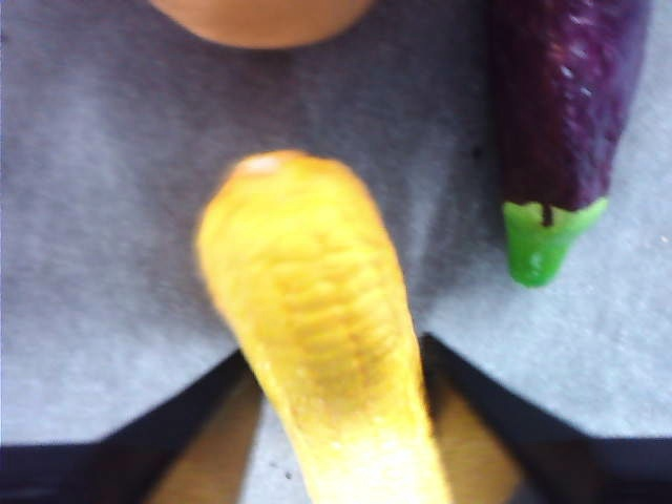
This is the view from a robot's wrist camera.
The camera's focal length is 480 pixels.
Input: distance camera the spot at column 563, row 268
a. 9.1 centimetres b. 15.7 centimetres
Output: b
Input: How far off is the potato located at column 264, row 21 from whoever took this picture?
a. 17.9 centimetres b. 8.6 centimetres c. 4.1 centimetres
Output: b
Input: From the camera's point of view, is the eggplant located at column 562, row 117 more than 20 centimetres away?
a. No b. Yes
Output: a
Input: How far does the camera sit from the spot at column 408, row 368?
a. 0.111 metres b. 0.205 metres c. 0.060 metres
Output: a
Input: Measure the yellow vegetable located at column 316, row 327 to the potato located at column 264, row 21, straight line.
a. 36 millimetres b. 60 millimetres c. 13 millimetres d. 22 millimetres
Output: b
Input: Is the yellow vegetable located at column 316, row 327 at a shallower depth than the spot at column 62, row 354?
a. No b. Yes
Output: b
